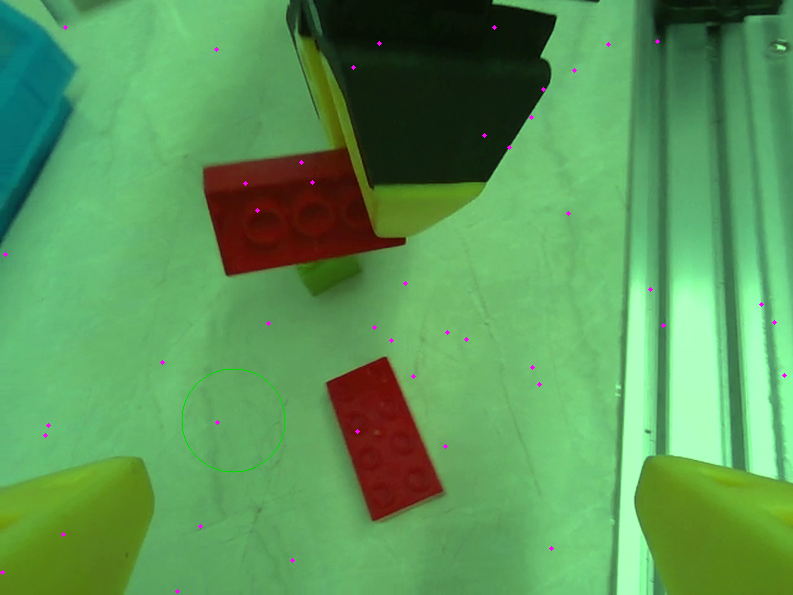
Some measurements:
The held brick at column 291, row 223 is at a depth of 6.1 inches.
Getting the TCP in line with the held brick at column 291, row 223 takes 1.3 inches left and 1.0 inches up.
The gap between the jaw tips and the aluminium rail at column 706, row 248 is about 8.8 inches.
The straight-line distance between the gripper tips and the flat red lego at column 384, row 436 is 4.6 inches.
